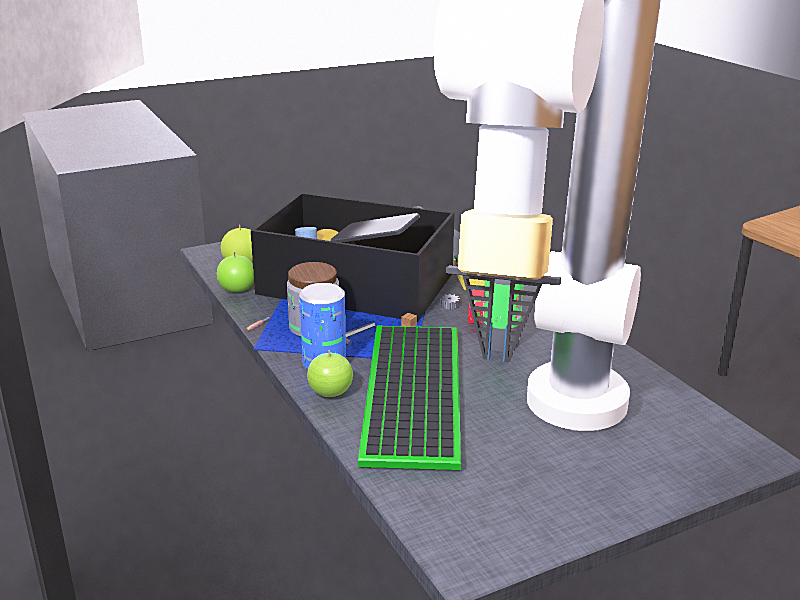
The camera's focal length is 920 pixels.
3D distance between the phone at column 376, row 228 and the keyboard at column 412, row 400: 0.4 m
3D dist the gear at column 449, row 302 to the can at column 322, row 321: 0.3 m
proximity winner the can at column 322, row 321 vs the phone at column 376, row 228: the can
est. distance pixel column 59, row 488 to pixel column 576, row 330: 1.5 m
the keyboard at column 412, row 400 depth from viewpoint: 1.3 m
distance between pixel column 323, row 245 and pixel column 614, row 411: 0.6 m
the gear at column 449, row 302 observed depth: 1.6 m
